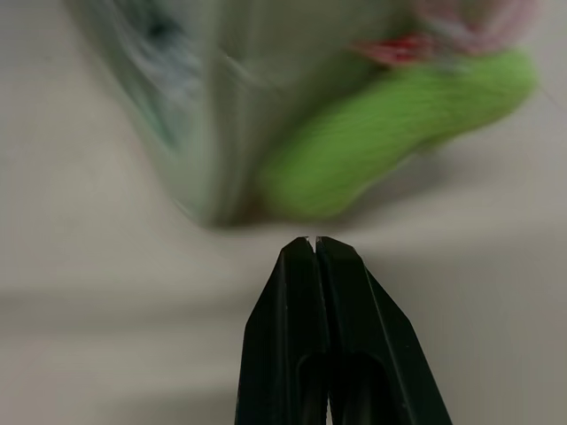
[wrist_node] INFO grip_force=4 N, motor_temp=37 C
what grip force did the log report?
The log reported a grip force of 4 N.
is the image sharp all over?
No, the background is quite blurry.
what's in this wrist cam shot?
A blurry view of a closed black gripper pointing toward a fuzzy bright green object with pink and red bits, next to a pale greenish bag or container on a light surface.
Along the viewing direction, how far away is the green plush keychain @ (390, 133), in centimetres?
8.9 centimetres
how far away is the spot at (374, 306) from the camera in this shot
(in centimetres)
6.6 centimetres
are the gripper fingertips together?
Yes, the tips are closed up with barely a gap.
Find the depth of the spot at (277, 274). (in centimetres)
7.6 centimetres
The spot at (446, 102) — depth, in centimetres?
8.8 centimetres
